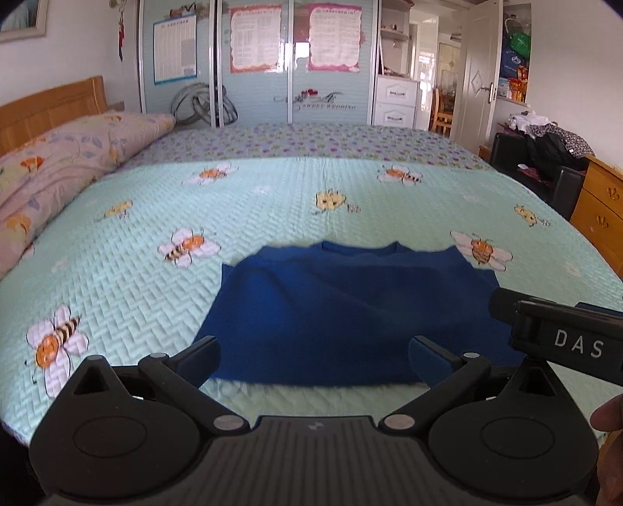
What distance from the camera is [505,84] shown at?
74.94 inches

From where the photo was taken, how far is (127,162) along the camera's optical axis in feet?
3.418

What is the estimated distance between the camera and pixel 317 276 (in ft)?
1.361

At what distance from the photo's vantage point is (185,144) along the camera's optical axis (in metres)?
1.193

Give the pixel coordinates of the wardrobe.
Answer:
(253, 62)

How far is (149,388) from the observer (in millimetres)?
82

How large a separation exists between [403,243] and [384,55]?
2698mm

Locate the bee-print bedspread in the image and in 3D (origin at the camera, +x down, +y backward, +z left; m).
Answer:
(273, 210), at (-0.131, -0.623, 0.092)

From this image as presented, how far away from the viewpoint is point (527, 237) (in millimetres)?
576

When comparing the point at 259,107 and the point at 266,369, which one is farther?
the point at 259,107

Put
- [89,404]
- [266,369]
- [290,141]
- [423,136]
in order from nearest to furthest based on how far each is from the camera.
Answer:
[89,404], [266,369], [290,141], [423,136]

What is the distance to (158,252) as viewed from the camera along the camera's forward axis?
0.497 metres

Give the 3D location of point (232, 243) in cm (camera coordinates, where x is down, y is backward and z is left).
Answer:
(-5.0, -51.9, 15.2)

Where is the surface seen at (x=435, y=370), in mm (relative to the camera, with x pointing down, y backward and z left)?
(42, -110, -50)

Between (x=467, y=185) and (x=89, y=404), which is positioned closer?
(x=89, y=404)

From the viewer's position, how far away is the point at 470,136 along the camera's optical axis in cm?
249.8

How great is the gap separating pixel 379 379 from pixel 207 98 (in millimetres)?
2582

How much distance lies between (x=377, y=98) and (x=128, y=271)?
8.010 feet

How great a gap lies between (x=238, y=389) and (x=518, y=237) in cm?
67.5
